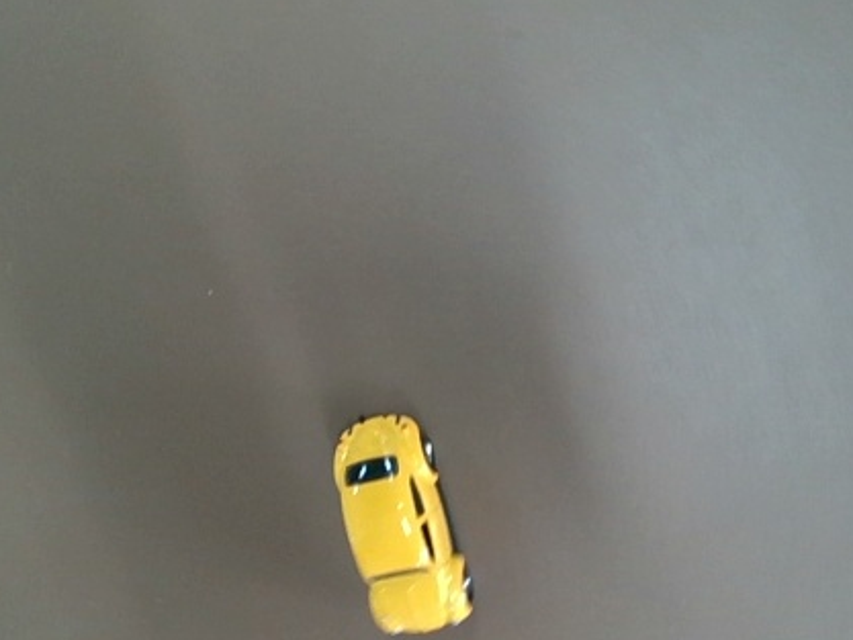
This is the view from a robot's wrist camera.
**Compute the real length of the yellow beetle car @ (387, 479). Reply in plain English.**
around 4.1 inches

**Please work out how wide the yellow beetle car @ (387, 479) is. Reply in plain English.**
1.8 inches

